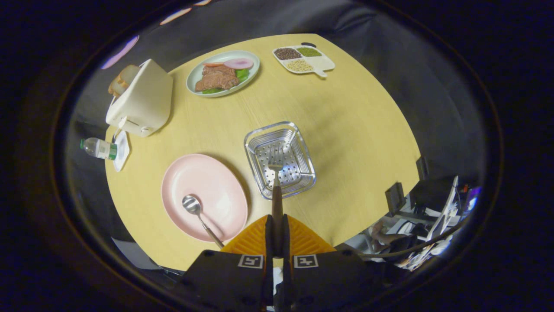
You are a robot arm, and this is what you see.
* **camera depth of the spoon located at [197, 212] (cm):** 24
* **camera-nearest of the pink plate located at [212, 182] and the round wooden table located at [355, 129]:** pink plate
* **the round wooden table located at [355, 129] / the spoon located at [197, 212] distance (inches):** 17
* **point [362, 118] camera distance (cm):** 31
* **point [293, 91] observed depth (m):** 0.31
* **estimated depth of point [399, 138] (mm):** 315
